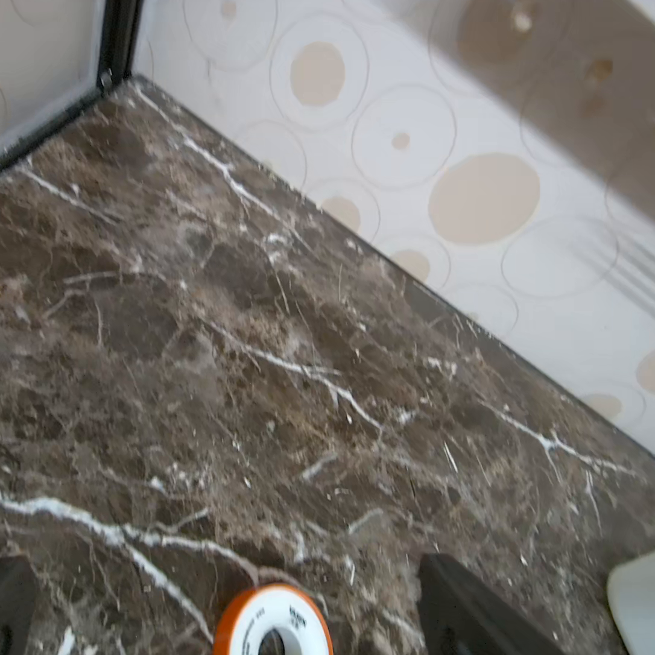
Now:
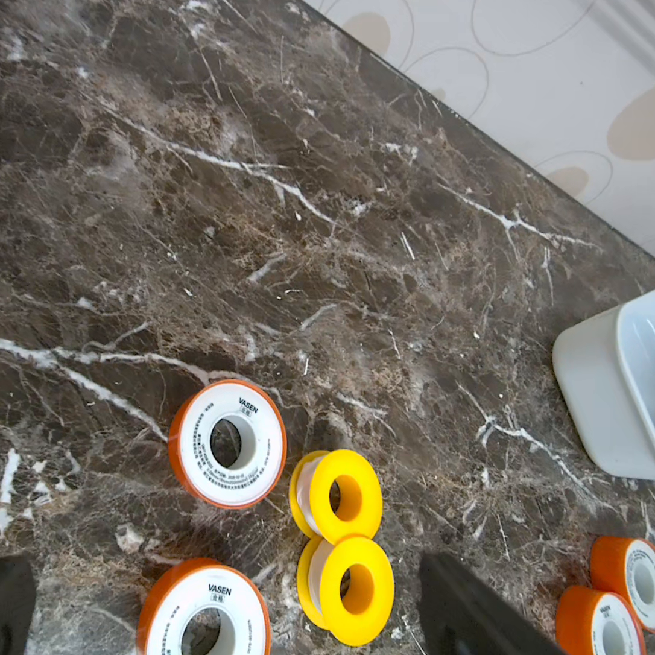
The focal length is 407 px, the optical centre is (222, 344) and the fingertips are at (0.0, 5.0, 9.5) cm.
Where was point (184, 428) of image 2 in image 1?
[234, 634]
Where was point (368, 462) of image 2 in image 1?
out of view
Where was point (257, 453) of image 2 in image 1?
out of view
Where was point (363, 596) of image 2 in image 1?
out of view
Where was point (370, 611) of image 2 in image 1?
out of view
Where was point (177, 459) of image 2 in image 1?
out of view
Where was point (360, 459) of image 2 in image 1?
out of view
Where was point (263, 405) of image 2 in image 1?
[312, 619]
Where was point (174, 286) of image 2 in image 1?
[235, 475]
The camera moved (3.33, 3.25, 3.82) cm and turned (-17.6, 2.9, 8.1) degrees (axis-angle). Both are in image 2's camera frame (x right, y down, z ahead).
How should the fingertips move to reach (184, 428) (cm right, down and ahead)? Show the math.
Same point in image 1: (234, 634)
Lens distortion: small
With the camera's turn undone = (234, 634) rotated by (17.6, -2.9, -8.1) degrees = (240, 473)
Shift in x = 240 - 184 = 56 px
Pixels from centre = 240 - 222 = 18 px
Depth = (focal length * move right - pixels from centre * move ahead) / shift = (407 * 3.33 - 18 * 3.82) / 56 = (1355.31 - 68.76) / 56 = 1286.55 / 56 = 23.0 cm
Right of the camera ≈ -2.1 cm
Down from the camera ≈ 4.5 cm
Offset = (right, down, depth) - fingertips = (-2.1, 4.5, 23.0) - (0.0, 5.0, 9.5) = (-2.1, -0.5, 13.5) cm
Is that point where the fingertips would close? no
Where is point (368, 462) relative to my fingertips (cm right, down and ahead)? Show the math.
Same point in image 1: out of view, so can't triangulate
Estimated depth ≈ 27.8 cm
Right of the camera ≈ 10.0 cm
Down from the camera ≈ 7.6 cm
Offset = (right, down, depth) - fingertips = (10.0, 7.6, 27.8) - (0.0, 5.0, 9.5) = (10.0, 2.6, 18.3) cm
Is that point where the fingertips would close? no
